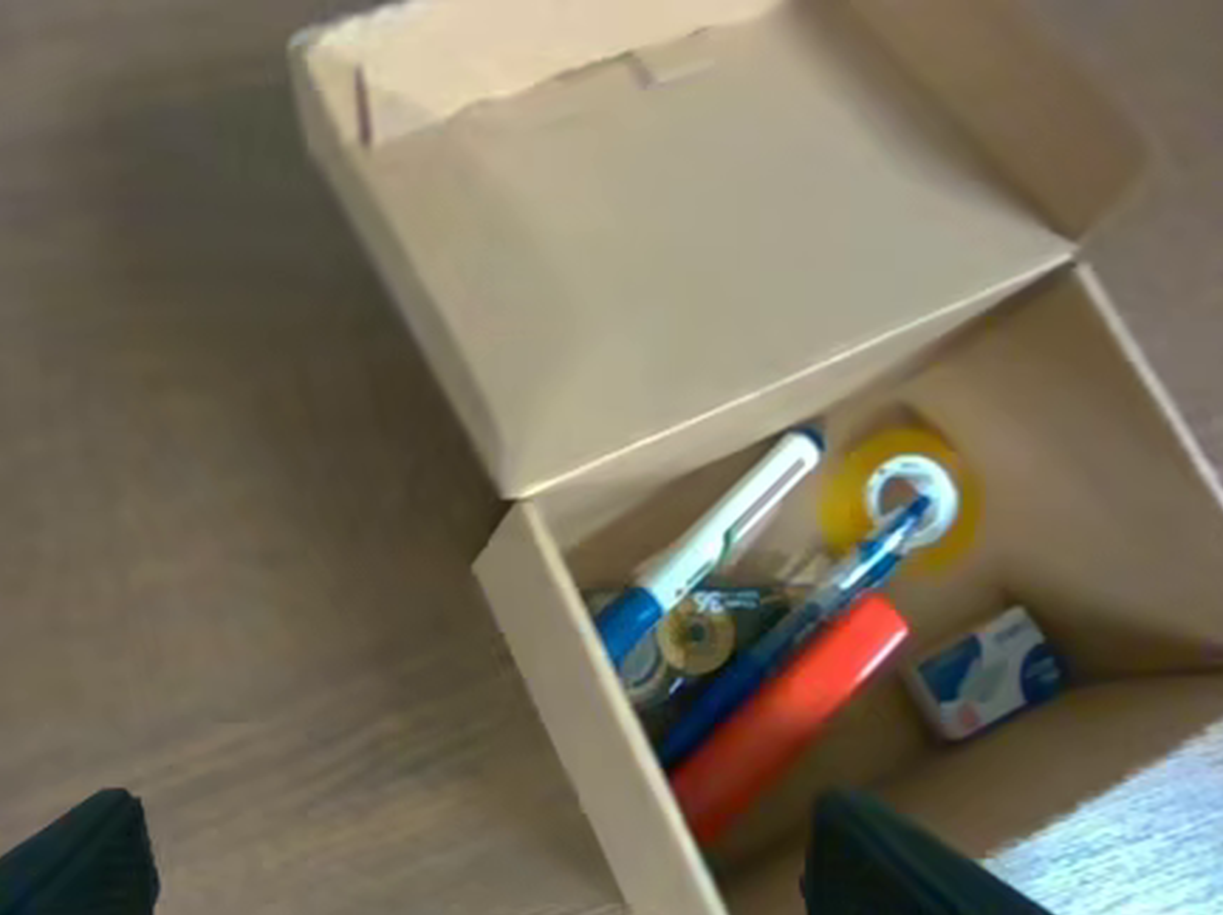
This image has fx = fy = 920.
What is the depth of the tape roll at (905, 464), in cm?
34.9
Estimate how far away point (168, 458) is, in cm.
32.8
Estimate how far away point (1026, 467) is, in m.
0.320
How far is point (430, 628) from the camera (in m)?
0.326
